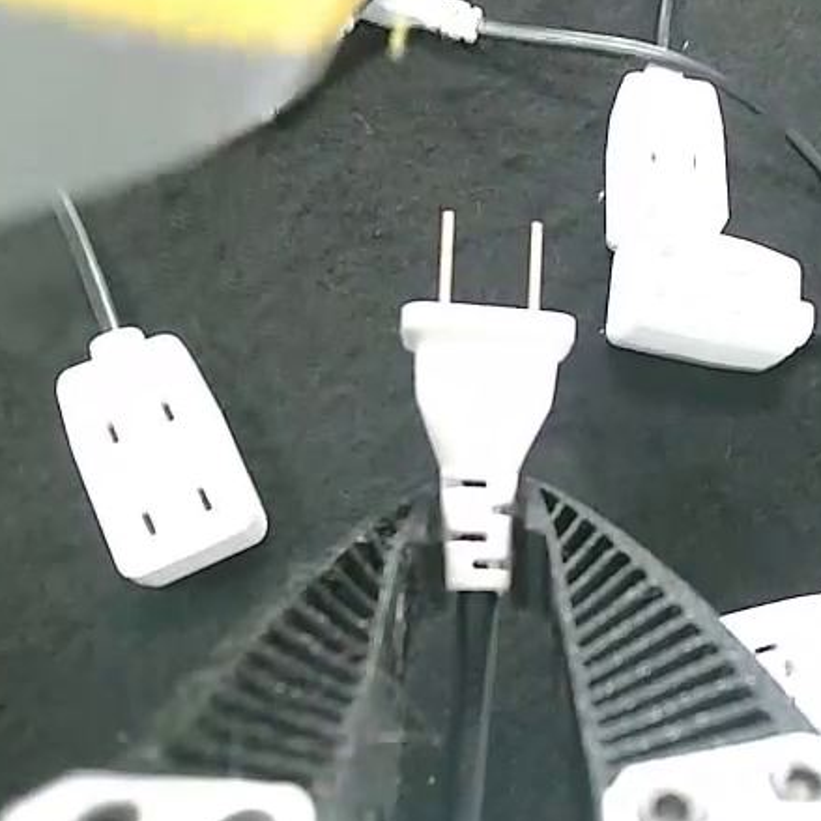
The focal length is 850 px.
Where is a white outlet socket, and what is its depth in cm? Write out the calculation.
Position in the image: (158, 462)
Endpoints: (104, 333), (202, 568)
Size in the image = √((202 − 104)² + (568 − 333)²) = 255 px
Actual size ≈ 5.9 cm
Depth = focal length × actual size ÷ size in the image = 850 × 5.9 ÷ 255 = 19.7 cm
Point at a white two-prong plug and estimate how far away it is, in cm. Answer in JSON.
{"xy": [487, 356], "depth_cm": 12.9}
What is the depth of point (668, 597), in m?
0.103
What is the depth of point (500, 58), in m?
0.258
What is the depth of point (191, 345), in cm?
21.3
